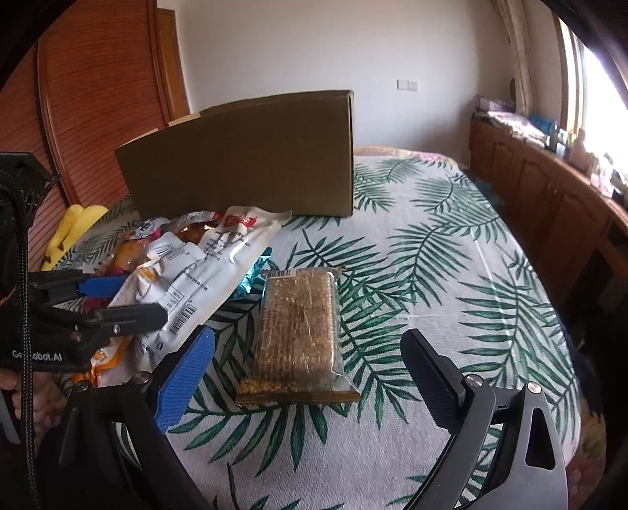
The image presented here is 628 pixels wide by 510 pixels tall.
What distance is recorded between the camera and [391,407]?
0.346 feet

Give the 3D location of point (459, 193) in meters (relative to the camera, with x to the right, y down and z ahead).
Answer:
(0.207, -0.090, 0.274)

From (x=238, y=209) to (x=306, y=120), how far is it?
4.11 inches

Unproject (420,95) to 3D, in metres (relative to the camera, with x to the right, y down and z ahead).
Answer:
(0.901, -1.308, 1.442)

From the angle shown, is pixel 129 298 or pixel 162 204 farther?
pixel 162 204

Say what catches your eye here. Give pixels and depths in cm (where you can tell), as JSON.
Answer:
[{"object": "yellow plush toy", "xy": [75, 228]}, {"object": "tall brown cardboard box", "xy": [243, 157], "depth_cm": 21.2}]

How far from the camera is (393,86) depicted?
1450mm

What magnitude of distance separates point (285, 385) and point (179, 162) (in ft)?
0.794

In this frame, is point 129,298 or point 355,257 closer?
point 129,298

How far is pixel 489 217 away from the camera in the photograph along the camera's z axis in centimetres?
22.5

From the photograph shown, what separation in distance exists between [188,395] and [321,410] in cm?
6.8

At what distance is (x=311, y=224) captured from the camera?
241 millimetres

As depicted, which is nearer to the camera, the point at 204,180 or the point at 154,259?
the point at 154,259

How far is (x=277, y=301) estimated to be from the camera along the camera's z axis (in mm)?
144

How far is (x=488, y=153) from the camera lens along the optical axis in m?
1.290

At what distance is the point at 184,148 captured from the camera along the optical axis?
210 millimetres

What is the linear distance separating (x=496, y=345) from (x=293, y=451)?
0.463 ft

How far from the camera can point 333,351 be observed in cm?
11.5
